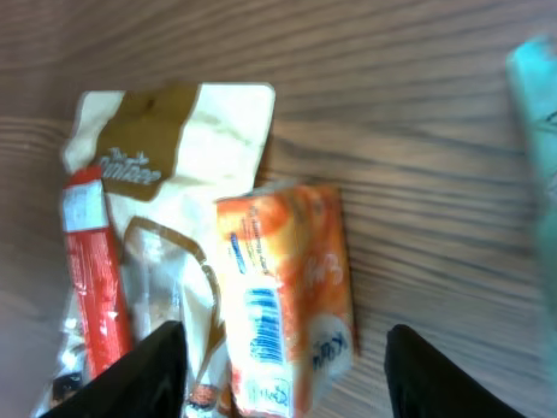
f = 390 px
In the approach direction, what's the distance between the fingertips and the snack bag near 284,271? roughly 0.032m
would 0.06m of forward travel leave the gripper short of the red stick pack
Answer yes or no. yes
need to line the fingers up with the red stick pack, which way, left or right? left
how far left or right do the fingers have to go to be in line with the snack bag near 284,271 left 0.002m
